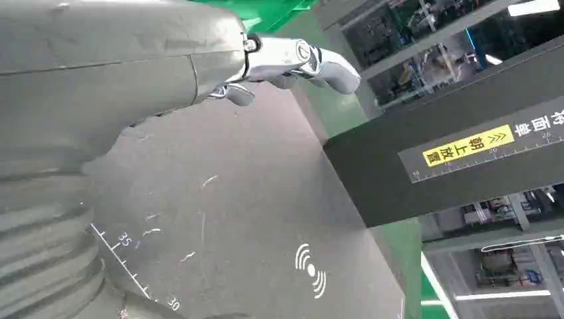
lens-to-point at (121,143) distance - 17.0 centimetres.
